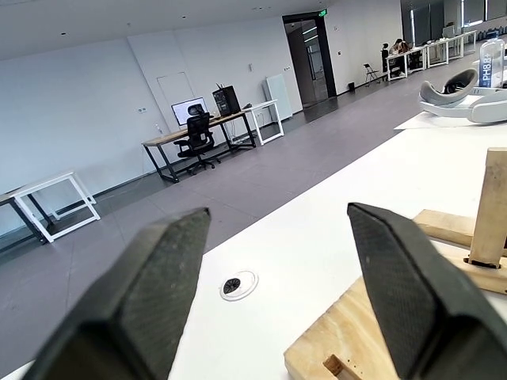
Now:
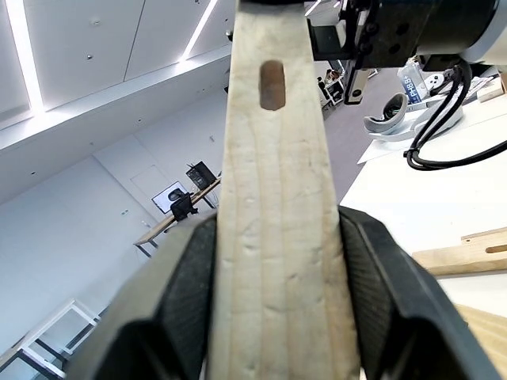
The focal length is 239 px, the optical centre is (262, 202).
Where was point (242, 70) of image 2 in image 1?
moved
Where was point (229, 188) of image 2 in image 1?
moved
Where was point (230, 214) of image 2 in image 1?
moved
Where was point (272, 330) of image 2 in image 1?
out of view
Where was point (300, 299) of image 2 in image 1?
out of view
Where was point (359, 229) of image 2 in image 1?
on the gripper
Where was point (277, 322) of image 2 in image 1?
out of view
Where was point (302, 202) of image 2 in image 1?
moved
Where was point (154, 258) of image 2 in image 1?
on the gripper
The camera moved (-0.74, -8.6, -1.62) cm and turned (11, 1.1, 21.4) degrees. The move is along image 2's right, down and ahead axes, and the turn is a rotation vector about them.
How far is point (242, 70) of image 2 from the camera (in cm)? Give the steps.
In image 1: it moved, so can't triangulate
Depth ≈ 10.3 cm
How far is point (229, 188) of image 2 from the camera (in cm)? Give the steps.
In image 1: it moved, so can't triangulate
Depth ≈ 8.4 cm
